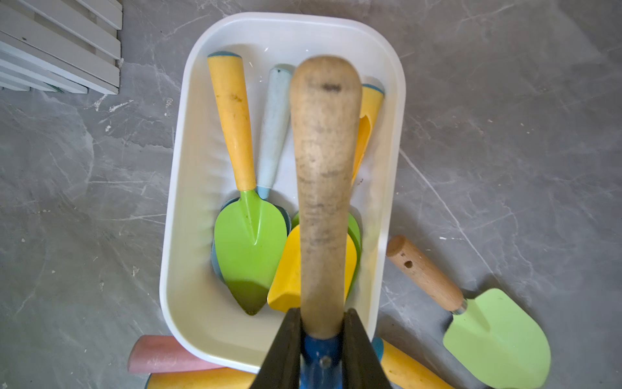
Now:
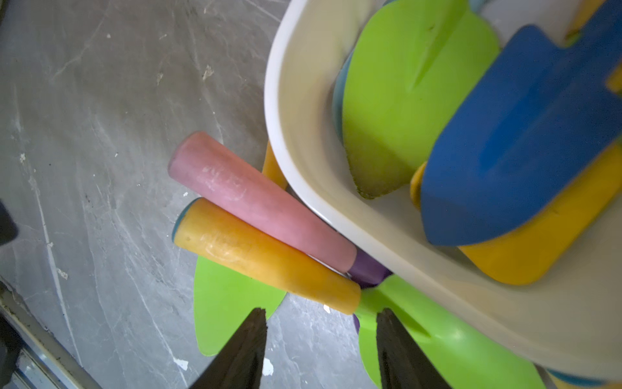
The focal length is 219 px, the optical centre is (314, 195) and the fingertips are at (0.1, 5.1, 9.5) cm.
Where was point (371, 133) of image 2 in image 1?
[242, 277]
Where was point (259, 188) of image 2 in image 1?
[183, 353]
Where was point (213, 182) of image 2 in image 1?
[156, 364]
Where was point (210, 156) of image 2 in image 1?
[149, 352]
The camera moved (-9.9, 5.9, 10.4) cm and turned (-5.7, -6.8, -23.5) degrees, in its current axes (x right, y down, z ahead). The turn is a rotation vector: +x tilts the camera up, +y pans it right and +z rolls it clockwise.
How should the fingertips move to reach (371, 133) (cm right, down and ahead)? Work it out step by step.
In image 1: (242, 277)
Lens distortion: small
With the camera's turn undone = (242, 277) rotated by (5.7, 6.8, 23.5) degrees = (250, 223)
Shift in x = 250 - 371 = -121 px
Pixels from centre = 250 - 314 = -64 px
Depth = (focal length × move right - pixels from centre × move ahead) / shift = (219 × (-9.9) - (-64) × 10.4) / (-121) = (-2168.1 - (-665.6)) / (-121) = -1502.5 / (-121) = 12.4 cm
Right of the camera ≈ 3.2 cm
Down from the camera ≈ -3.3 cm
Offset = (right, down, depth) - fingertips = (3.2, -3.3, 12.4) - (0.1, 5.1, 9.5) = (3.1, -8.4, 2.9) cm
Between the fingers? no
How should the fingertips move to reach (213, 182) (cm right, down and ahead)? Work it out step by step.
In image 1: (156, 364)
Lens distortion: small, but non-square pixels can throw off triangulation
Estimated depth ≈ 10.6 cm
Right of the camera = (x - centre x) × depth / focal length = (213 - 314) × 10.6 / 219 = -4.9 cm
Down from the camera = (y - centre y) × depth / focal length = (182 - 195) × 10.6 / 219 = -0.6 cm
Offset = (right, down, depth) - fingertips = (-4.9, -0.6, 10.6) - (0.1, 5.1, 9.5) = (-5.0, -5.7, 1.1) cm
Between the fingers? no
